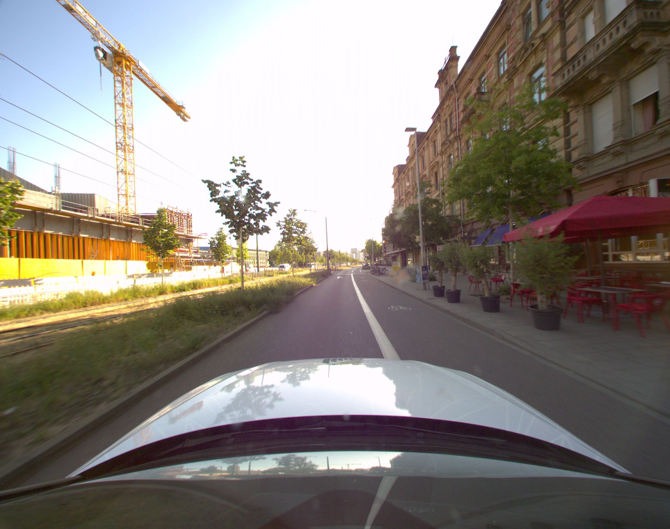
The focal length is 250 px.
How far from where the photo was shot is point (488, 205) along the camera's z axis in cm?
910

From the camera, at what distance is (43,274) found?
57.9 ft

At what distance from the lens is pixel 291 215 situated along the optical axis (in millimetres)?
19152

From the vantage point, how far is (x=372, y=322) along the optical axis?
21.7ft

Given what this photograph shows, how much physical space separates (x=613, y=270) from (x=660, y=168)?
368 cm

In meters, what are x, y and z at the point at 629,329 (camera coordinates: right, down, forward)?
(5.40, 1.23, 4.68)

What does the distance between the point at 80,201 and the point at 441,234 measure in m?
67.2

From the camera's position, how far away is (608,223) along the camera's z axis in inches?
189

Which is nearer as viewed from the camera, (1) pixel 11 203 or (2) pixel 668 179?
(2) pixel 668 179

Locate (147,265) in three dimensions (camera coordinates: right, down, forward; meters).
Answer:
(-25.33, 0.26, 33.12)

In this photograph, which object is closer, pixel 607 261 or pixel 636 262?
pixel 636 262

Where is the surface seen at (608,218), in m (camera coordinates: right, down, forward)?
(5.10, -0.83, 4.77)

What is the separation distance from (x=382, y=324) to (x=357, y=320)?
2.63 feet

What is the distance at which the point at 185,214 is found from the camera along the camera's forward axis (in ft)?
152

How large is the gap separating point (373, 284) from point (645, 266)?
1335 cm

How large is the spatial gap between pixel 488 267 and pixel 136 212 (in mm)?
56902

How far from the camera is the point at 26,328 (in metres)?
7.54

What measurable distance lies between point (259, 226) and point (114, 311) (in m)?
7.11

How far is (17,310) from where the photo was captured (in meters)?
9.31

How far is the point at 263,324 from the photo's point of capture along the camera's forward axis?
6575 mm

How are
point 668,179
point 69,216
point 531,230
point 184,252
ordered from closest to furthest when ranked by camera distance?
1. point 531,230
2. point 668,179
3. point 69,216
4. point 184,252

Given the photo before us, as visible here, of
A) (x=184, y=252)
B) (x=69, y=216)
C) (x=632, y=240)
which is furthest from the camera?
(x=184, y=252)

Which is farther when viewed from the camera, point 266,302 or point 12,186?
point 12,186
